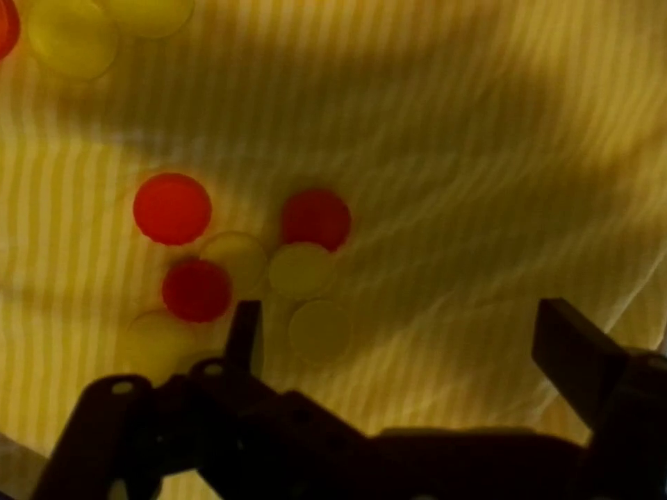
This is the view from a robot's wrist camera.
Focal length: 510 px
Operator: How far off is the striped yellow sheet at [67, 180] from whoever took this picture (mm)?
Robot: About 199 mm.
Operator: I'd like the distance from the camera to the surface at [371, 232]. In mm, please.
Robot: About 235 mm.
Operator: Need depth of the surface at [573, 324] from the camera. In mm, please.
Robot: About 142 mm.
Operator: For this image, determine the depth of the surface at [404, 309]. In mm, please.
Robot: About 250 mm.
